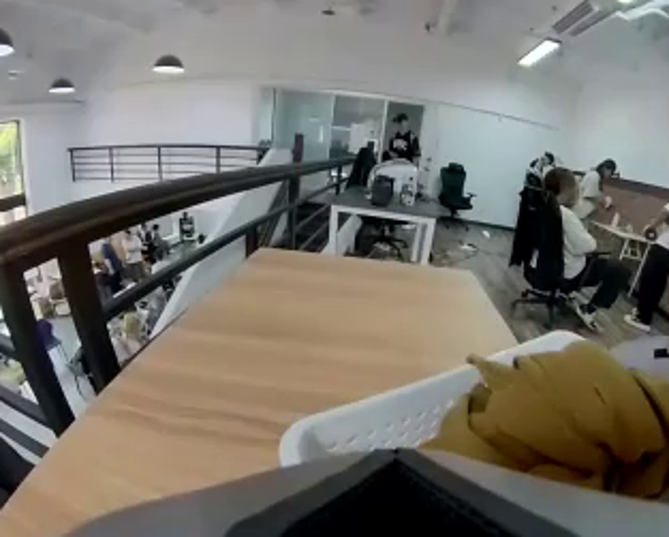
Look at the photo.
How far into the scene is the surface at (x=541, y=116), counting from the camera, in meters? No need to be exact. Its depth is about 4.71 m.
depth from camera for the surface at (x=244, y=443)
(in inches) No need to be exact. Around 17 in.
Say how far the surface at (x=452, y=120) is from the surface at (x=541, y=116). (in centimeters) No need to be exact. Roughly 164 cm in a straight line.
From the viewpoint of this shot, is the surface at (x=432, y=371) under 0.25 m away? no
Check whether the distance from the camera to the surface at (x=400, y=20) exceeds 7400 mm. no
